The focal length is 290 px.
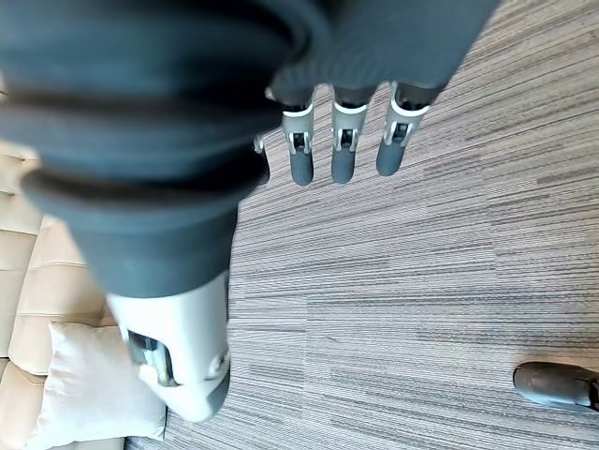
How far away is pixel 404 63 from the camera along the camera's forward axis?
0.07 meters

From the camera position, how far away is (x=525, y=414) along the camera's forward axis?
0.51 metres

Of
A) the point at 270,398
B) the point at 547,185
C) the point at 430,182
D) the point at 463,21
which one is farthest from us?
the point at 270,398

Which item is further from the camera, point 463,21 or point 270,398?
point 270,398

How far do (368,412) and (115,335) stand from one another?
2.945ft

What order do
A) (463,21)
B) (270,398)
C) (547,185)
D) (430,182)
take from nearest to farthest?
(463,21) < (547,185) < (430,182) < (270,398)

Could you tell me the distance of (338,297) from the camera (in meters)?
0.77

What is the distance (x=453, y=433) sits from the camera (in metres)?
0.57

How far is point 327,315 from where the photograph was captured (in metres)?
0.78

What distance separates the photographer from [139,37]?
0.04m

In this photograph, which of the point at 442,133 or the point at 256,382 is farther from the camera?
the point at 256,382

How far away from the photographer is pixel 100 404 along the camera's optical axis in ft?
3.22

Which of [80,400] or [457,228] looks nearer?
[457,228]

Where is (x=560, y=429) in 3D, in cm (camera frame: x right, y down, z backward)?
(45.1, 31.1, -48.1)

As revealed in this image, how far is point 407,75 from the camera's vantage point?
0.07 m

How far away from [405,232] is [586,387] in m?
0.39

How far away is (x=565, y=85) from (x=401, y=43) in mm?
776

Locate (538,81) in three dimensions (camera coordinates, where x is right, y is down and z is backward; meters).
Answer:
(0.516, -0.327, -0.603)

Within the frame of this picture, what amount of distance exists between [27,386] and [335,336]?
106.0cm

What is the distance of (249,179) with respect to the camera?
6.0 centimetres

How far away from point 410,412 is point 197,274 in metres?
0.71

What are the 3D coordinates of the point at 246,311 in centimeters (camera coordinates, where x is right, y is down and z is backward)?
(-12.9, 23.0, -95.7)

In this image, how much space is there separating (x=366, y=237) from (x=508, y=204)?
29.7cm
